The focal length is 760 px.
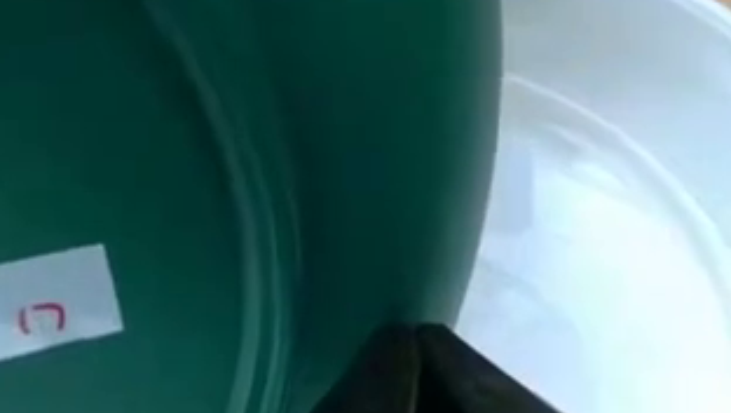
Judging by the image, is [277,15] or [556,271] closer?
[277,15]

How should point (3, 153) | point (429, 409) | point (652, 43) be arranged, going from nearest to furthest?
point (429, 409), point (3, 153), point (652, 43)

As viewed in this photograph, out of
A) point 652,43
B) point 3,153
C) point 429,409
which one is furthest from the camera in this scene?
point 652,43

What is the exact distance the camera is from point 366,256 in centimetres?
11.3

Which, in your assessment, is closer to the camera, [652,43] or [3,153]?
[3,153]

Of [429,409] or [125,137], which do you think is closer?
[429,409]

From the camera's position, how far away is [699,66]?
0.152m

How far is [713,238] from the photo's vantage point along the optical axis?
162 mm

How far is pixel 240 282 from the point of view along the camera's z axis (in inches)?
4.76

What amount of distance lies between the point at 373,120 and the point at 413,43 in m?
0.012

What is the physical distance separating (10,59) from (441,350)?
0.239 ft

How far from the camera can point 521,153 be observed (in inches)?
6.02

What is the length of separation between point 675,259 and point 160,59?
113mm

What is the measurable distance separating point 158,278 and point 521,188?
2.94 inches

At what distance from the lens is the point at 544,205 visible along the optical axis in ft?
0.511

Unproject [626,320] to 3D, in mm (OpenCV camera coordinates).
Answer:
(56, 24, 164)

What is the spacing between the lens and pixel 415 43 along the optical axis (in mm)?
103

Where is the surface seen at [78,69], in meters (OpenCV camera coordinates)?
(-0.042, -0.020, 0.110)

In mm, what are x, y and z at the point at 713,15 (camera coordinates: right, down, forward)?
(67, -37, 149)

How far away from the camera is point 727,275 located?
16.4 centimetres

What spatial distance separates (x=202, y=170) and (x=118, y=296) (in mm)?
25

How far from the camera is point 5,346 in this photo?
11.9cm

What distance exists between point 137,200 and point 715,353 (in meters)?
0.128
